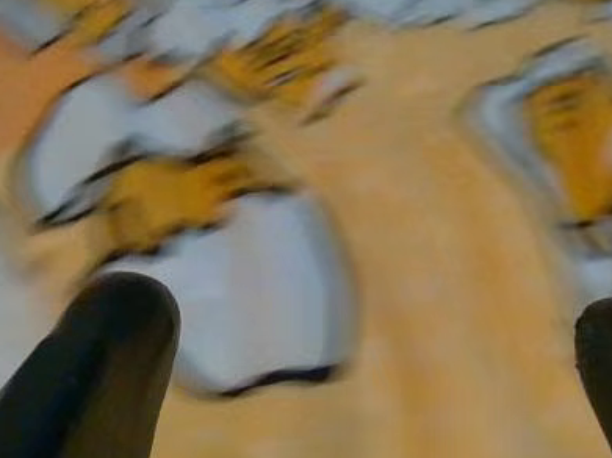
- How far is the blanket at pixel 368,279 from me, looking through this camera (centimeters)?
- It's about 27.9 cm away.
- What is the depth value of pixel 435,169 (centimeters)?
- Estimated at 34.6 cm.
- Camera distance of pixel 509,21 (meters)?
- 0.517 m.
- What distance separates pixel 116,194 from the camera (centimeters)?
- The camera is 31.8 cm from pixel 116,194.
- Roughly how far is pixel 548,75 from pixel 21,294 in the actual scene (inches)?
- Approximately 14.2 in.
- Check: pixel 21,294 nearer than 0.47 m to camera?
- Yep
